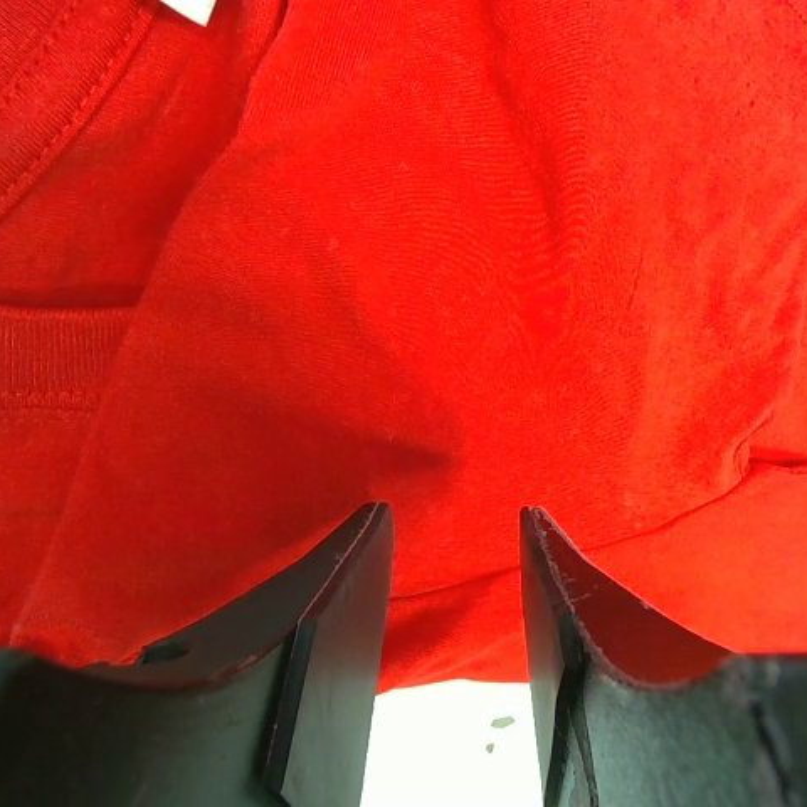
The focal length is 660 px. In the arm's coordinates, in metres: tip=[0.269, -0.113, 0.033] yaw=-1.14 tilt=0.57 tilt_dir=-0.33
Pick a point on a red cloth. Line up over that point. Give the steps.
Red cloth: at (649, 269)
Spot straight below the gripper: (422, 472)
Offset right in the image: about 0.065 m
Offset up in the image: about 0.046 m
Image right, in the arm's axes = (cos(yaw), sin(yaw)) = (cos(-1.14), sin(-1.14)) = (0.418, -0.909)
Image up, in the arm's axes = (-sin(yaw), cos(yaw)) = (0.909, 0.418)
Move = offset right * image right + offset up * image up = 0.065 * (0.418, -0.909) + 0.046 * (0.909, 0.418) = (0.069, -0.040) m
Goal = tip + move = (0.269, -0.113) + (0.069, -0.040) = (0.338, -0.153) m
Distance to move = sqrt(0.069^2 + (-0.040)^2) = 0.080 m
Lined up before moving (within 0.02 m)? 0.080 >= 0.02, so no
